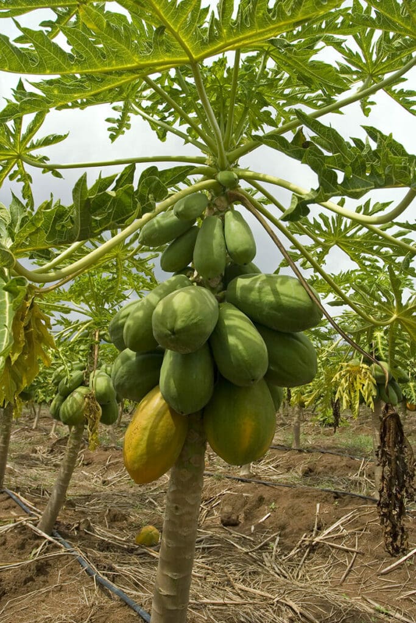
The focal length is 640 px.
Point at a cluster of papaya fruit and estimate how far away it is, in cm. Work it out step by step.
Pixel: (208, 341)
Opposite edges: (171, 466), (233, 174)
Span in pixels = √((233 - 171)² + (466 - 174)²) = 299 px
Real span ≈ 71.7 cm
Depth = focal length × real span / span in pixels = 640 × 71.7 / 299 = 153.5 cm
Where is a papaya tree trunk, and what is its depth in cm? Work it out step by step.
Pixel: (62, 481)
Opposite edges: (45, 532), (82, 423)
Span in pixels = √((82 - 45)² + (532 - 423)²) = 115 px
Real span ≈ 75.5 cm
Depth = focal length × real span / span in pixels = 640 × 75.5 / 115 = 420.2 cm
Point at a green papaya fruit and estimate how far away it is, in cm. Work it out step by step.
Pixel: (274, 301)
Opposite edges: (228, 286), (321, 317)
Span in pixels = √((321 - 228)² + (317 - 286)²) = 98 px
Real span ≈ 23.8 cm
Depth = focal length × real span / span in pixels = 640 × 23.8 / 98 = 155.4 cm
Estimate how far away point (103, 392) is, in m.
3.87
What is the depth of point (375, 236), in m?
1.97
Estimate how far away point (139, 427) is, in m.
1.52
